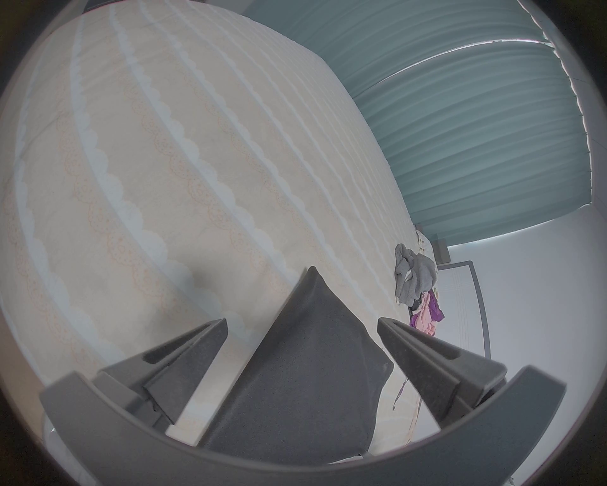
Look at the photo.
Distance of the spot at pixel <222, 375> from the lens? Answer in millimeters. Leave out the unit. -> 102
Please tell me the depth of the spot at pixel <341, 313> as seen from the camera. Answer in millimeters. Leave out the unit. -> 203
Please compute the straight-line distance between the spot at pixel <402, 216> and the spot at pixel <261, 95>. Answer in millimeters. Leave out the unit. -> 913
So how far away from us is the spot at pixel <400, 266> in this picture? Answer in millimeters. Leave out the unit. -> 479
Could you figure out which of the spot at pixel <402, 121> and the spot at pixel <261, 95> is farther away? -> spot at pixel <402, 121>
